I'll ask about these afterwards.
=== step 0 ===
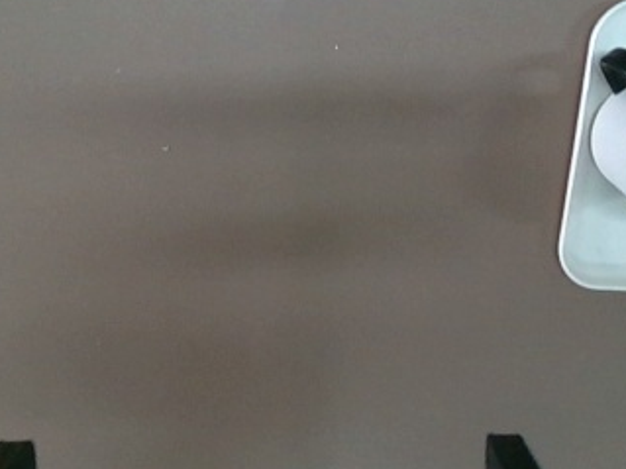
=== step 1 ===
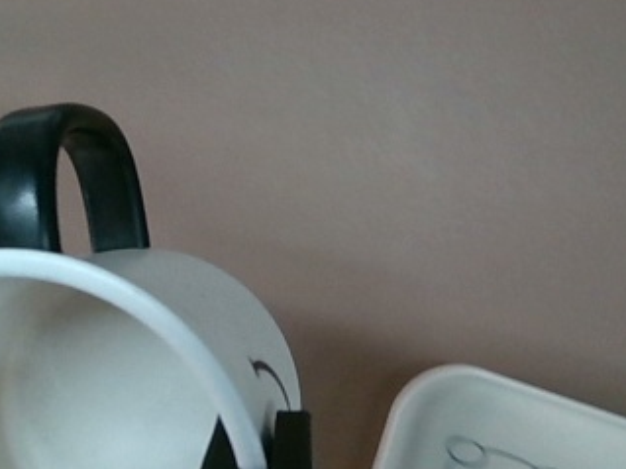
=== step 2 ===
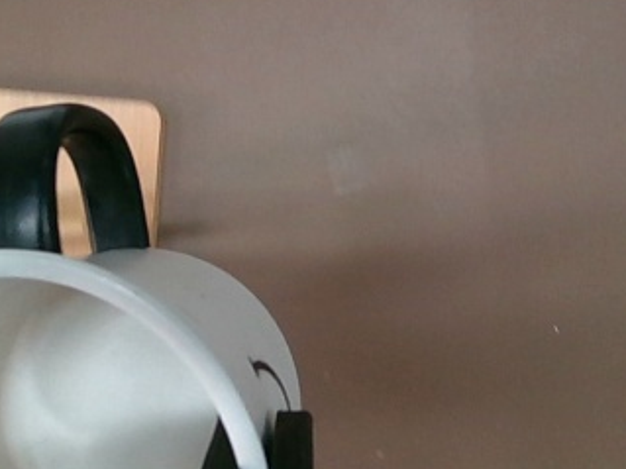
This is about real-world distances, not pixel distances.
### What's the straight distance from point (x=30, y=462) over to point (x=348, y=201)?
~0.327 m

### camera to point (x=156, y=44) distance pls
~0.505 m

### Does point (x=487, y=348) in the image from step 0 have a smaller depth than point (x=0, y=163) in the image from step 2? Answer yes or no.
No

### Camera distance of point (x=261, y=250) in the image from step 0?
~0.581 m

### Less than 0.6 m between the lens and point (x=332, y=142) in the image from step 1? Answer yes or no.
Yes

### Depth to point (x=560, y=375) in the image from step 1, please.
~0.365 m

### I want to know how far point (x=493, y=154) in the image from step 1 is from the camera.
~0.370 m

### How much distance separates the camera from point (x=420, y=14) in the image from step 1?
~0.376 m

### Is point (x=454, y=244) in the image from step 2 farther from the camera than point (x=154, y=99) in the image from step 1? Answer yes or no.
Yes

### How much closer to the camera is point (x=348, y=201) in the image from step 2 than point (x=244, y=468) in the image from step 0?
0.138 m

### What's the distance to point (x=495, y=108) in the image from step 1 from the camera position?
~0.370 m

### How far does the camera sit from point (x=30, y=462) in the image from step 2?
~0.209 m

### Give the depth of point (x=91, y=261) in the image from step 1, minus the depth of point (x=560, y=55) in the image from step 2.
-0.342 m

